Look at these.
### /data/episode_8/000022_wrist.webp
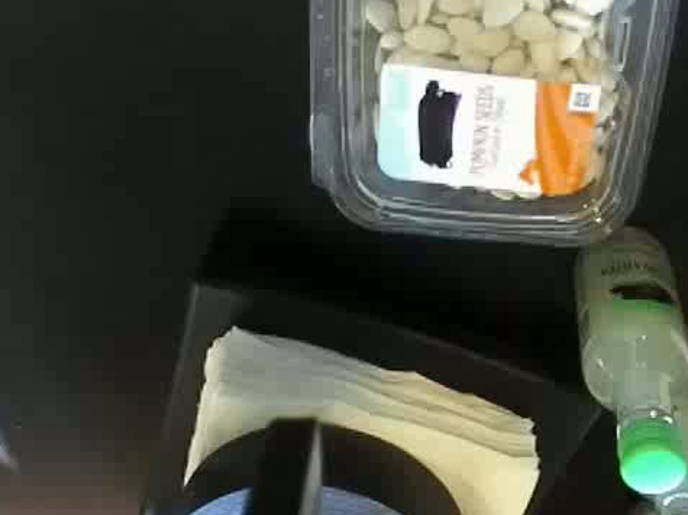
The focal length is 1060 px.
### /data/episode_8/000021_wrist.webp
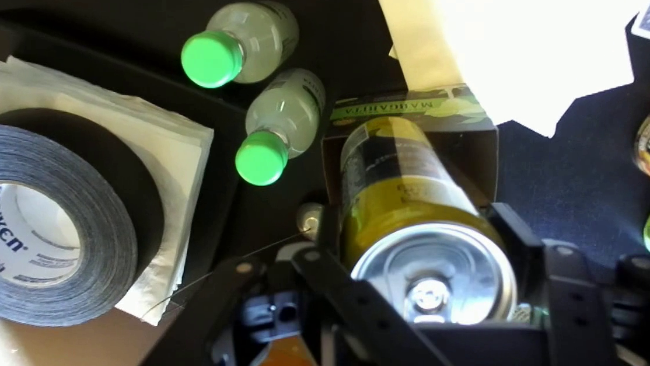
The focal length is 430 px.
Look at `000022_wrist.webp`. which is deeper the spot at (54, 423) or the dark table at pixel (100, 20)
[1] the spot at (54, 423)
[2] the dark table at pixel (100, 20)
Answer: 1
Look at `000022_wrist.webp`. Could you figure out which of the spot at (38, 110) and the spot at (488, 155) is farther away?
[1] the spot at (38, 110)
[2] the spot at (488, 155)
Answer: 1
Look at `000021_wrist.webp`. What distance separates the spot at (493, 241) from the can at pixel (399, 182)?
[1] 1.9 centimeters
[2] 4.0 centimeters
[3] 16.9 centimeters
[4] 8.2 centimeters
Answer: 2
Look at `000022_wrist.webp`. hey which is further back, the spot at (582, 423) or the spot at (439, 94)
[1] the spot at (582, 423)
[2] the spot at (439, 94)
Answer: 1
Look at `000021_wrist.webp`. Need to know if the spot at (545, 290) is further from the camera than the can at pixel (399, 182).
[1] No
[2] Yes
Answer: 1
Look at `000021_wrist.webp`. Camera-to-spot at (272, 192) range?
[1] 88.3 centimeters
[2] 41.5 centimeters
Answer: 2
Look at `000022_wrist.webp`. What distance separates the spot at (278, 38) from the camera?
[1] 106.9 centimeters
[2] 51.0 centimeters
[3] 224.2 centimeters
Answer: 2
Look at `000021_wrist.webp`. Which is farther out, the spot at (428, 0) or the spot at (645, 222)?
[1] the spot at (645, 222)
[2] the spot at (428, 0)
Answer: 1
